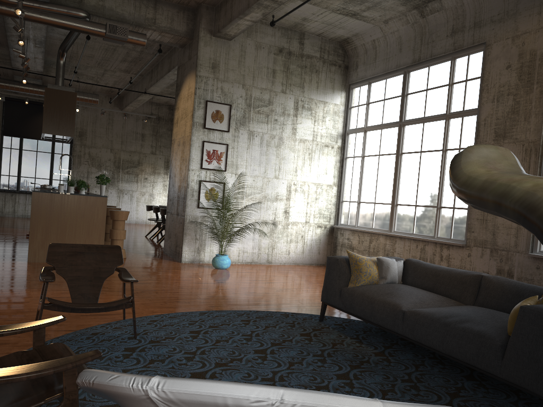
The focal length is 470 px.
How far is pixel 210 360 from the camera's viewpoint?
159 inches

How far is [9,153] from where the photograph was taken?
17889 mm

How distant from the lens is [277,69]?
407 inches

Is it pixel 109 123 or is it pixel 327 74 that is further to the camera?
pixel 109 123

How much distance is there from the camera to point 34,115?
59.5 ft

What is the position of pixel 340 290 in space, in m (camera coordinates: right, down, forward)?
(0.79, 0.83, 5.38)

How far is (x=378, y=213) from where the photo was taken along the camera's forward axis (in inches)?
394

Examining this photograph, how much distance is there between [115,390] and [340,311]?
5.52m

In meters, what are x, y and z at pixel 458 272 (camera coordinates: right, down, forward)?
(2.02, 0.58, 5.07)

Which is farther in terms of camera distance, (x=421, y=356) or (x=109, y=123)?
(x=109, y=123)

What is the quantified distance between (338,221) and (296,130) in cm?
239

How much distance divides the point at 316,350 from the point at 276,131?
6.70 meters

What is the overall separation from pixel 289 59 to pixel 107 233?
5697 mm

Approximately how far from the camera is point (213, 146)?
9781 millimetres

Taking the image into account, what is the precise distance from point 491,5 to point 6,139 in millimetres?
16994

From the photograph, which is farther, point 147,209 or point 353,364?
point 147,209

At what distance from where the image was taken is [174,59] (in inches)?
485

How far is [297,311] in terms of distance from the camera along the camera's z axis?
20.3 ft

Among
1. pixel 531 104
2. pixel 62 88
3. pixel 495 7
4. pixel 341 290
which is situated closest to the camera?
pixel 341 290

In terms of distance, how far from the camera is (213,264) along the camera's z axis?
9238 mm

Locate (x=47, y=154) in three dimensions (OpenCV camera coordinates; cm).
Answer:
(-881, -252, 1848)

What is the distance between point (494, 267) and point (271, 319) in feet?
12.9

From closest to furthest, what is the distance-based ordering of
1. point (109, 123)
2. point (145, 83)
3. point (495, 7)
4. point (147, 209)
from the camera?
point (495, 7), point (147, 209), point (145, 83), point (109, 123)
